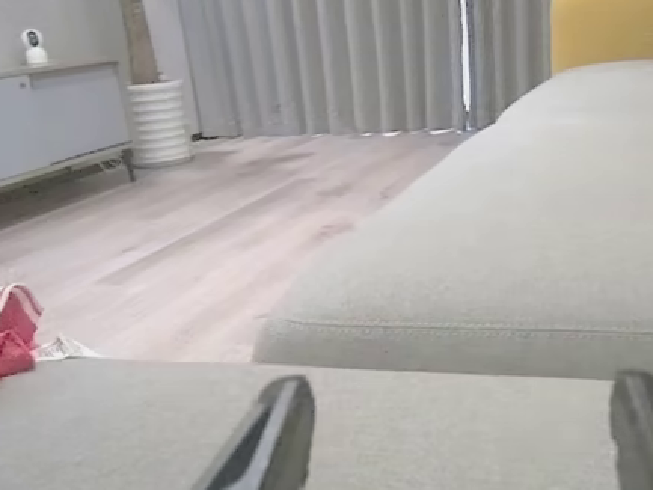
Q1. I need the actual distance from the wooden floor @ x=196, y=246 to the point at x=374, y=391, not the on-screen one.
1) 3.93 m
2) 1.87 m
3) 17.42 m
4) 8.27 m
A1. 2)

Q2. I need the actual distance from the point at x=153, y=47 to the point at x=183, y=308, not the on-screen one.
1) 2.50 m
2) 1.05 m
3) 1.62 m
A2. 1)

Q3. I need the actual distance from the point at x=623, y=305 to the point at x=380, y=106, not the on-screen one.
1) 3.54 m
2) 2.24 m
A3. 1)

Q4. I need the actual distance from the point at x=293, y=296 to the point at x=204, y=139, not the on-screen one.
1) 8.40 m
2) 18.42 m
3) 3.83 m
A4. 3)

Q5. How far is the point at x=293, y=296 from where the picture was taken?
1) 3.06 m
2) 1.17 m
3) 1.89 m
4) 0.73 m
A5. 4)

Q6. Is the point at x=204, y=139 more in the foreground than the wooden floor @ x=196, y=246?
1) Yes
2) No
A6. 2)

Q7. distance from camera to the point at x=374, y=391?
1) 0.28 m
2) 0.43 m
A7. 2)

